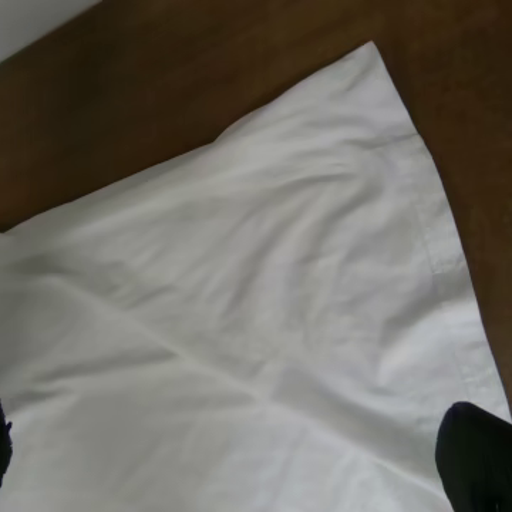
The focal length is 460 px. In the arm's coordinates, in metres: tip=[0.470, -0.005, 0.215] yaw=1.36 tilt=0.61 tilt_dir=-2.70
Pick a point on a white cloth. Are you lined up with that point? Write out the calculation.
White cloth: at (216, 329)
Spot straight below the gripper: (359, 322)
Gap right in the picture ≈ -0.101 m
Gap up in the picture ≈ -0.009 m
Picture right, in the arm's axes = (cos(yaw), sin(yaw)) = (cos(1.36), sin(1.36)) = (0.209, 0.978)
Picture up, in the arm's axes = (-sin(yaw), cos(yaw)) = (-0.978, 0.209)
Move = gap right × picture right + gap up × picture up = -0.101 × (0.209, 0.978) + (-0.009) × (-0.978, 0.209) = (-0.012, -0.101) m
New position = tip + move = (0.470, -0.005) + (-0.012, -0.101) = (0.458, -0.106) m
Length of the move = √((-0.012)² + (-0.101)²) = 0.102 m
Lined up (within 0.02 m)? 0.102 ≥ 0.02, so no
